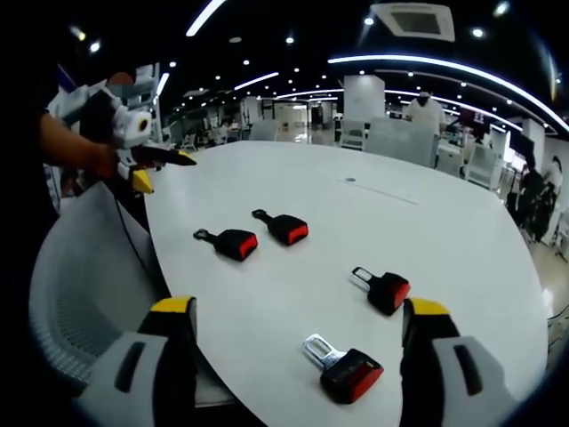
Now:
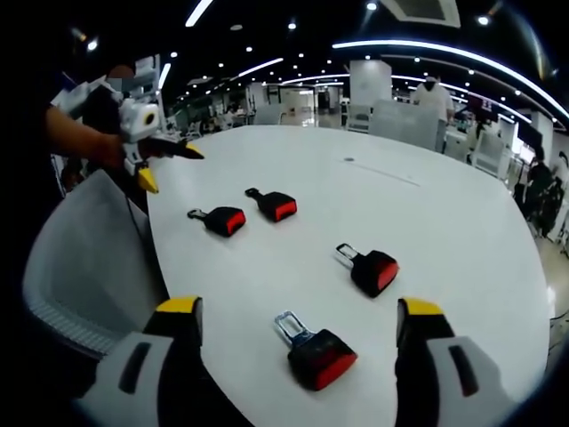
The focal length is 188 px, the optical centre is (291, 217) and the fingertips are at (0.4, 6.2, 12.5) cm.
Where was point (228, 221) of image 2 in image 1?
[240, 246]
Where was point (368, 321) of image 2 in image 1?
[386, 337]
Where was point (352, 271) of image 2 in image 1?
[369, 293]
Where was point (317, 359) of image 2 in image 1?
[350, 376]
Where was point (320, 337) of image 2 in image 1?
[350, 357]
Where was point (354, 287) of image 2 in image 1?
[371, 308]
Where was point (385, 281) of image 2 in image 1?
[400, 300]
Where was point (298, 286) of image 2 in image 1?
[319, 309]
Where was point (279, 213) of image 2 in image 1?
[292, 237]
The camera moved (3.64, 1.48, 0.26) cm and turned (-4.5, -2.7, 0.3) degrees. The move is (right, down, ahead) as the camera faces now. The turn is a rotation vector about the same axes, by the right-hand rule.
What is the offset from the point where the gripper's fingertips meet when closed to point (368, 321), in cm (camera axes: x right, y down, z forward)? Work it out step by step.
In image 1: (386, 337)
Lens distortion: too large to triangulate
Estimated depth ≈ 16.9 cm
Right of the camera ≈ 8.3 cm
Down from the camera ≈ 11.3 cm
Offset = (right, down, depth) − fingertips = (8.3, 11.3, 16.9) − (0.4, 6.2, 12.5) = (7.9, 5.1, 4.4) cm
Between the fingers? no
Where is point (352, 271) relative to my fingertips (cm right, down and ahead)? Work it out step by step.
In image 1: (369, 293)
Lens distortion: too large to triangulate
Estimated depth ≈ 21.2 cm
Right of the camera ≈ 7.3 cm
Down from the camera ≈ 6.5 cm
Offset = (right, down, depth) − fingertips = (7.3, 6.5, 21.2) − (0.4, 6.2, 12.5) = (6.9, 0.3, 8.7) cm
Between the fingers? no
